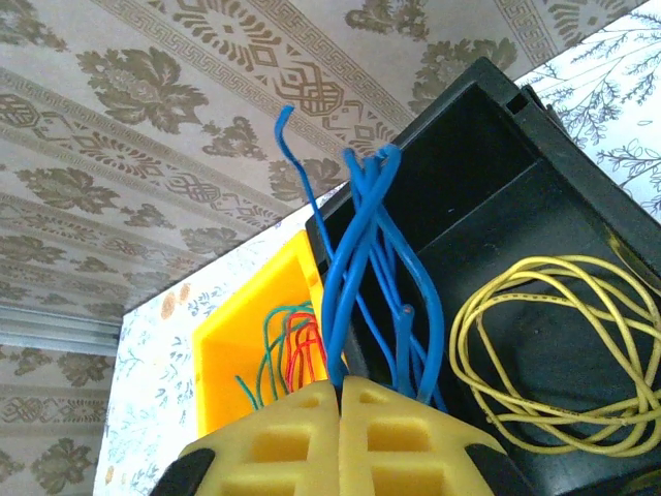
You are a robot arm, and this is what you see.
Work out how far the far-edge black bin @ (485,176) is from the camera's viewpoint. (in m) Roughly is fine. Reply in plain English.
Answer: From the lens, the far-edge black bin @ (485,176) is about 0.22 metres away.
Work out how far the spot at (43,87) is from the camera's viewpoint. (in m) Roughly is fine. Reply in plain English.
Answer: From the lens, the spot at (43,87) is about 0.24 metres away.
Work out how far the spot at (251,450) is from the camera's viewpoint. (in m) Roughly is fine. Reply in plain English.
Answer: From the lens, the spot at (251,450) is about 0.07 metres away.
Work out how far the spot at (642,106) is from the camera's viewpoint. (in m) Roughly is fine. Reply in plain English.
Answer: From the lens, the spot at (642,106) is about 0.19 metres away.
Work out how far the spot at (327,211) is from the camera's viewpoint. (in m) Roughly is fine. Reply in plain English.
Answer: From the lens, the spot at (327,211) is about 0.21 metres away.
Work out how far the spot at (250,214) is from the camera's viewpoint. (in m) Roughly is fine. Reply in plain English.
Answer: From the lens, the spot at (250,214) is about 0.38 metres away.
